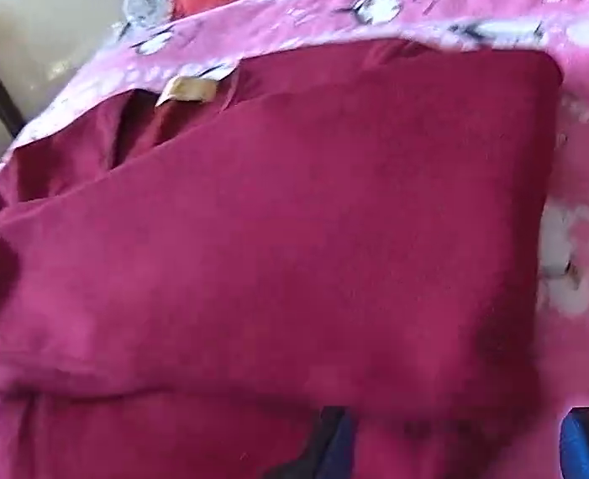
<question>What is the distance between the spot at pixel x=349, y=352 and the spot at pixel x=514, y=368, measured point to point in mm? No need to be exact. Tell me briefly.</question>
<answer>Roughly 51mm in a straight line.</answer>
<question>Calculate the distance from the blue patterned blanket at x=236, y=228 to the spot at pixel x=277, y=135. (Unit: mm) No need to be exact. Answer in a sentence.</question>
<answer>This photo doesn't show any blue patterned blanket.</answer>
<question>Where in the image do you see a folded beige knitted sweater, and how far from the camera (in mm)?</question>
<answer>I can't answer that: there isn't a folded beige knitted sweater in the photo.</answer>
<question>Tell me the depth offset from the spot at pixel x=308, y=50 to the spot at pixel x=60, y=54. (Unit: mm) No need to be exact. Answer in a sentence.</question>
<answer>The spot at pixel x=60, y=54 sits 1214mm further back.</answer>
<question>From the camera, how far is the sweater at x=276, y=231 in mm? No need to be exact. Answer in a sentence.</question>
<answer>I'd estimate 197mm.</answer>
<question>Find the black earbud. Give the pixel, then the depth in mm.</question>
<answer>I can't spot any black earbud.</answer>
